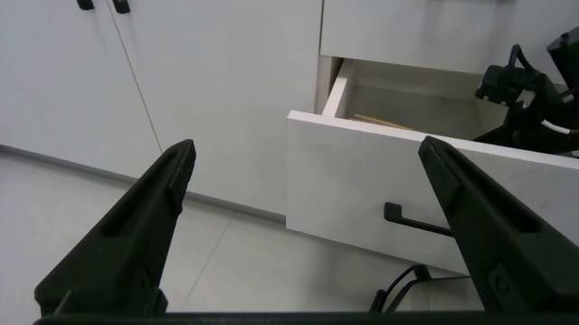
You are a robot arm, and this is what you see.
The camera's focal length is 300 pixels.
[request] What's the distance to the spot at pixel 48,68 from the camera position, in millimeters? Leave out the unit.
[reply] 661
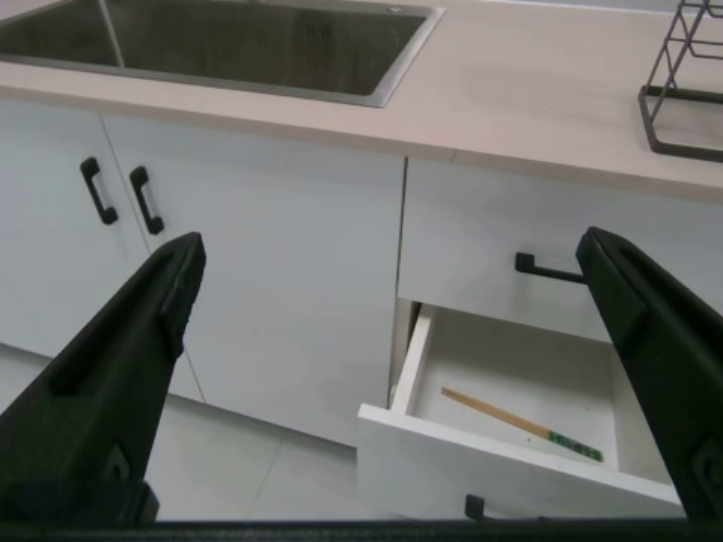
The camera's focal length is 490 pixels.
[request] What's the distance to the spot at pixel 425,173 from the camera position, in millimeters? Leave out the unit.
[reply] 532
